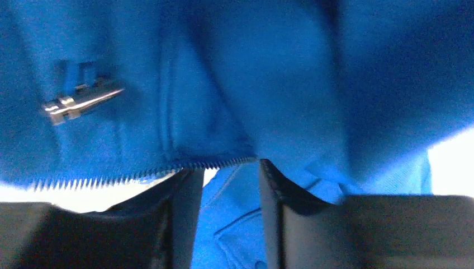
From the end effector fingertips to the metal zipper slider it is 8.8 cm.
